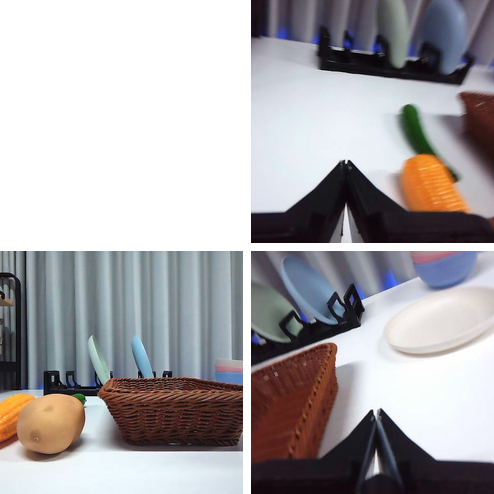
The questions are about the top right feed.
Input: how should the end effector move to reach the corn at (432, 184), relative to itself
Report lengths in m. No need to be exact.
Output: 0.09 m to the right, 0.07 m down, 0.08 m forward
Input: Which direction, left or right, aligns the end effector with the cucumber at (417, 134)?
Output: right
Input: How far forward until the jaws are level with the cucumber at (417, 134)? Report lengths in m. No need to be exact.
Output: 0.21 m
